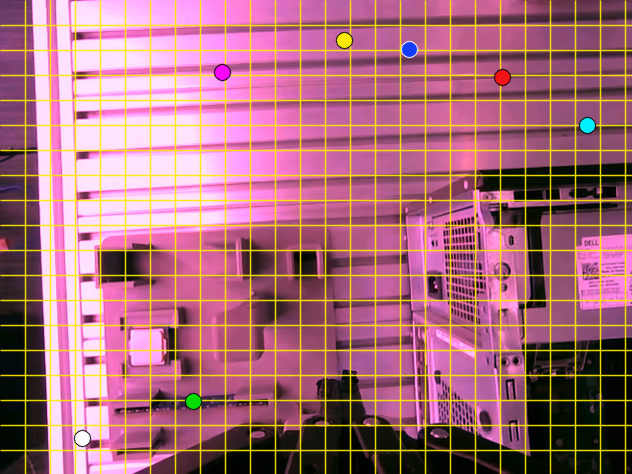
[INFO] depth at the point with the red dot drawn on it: 15.6 inches
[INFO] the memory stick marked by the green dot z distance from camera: 14.1 inches
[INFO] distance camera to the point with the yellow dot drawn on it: 15.4 inches
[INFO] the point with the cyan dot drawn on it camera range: 15.6 inches
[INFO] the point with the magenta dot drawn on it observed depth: 15.2 inches
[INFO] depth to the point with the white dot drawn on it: 14.6 inches
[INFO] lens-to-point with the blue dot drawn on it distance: 15.5 inches
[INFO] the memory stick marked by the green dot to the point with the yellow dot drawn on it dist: 14.9 inches
